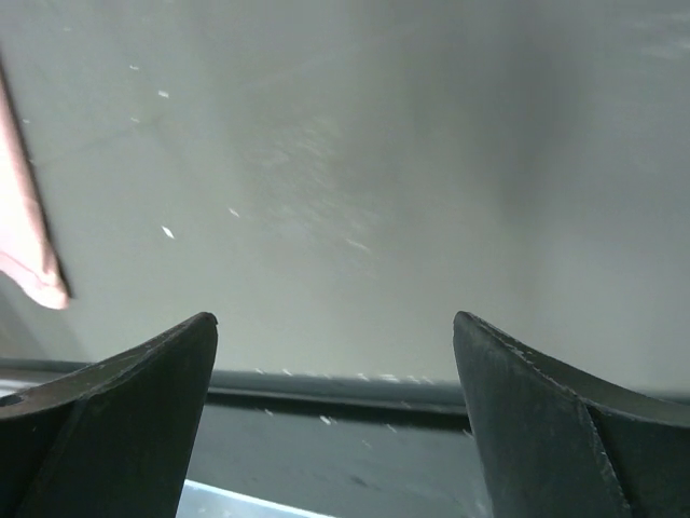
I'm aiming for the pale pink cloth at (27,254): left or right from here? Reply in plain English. Confirmed: left.
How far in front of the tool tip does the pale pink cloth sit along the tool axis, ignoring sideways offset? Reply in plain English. It's 14.8 cm.
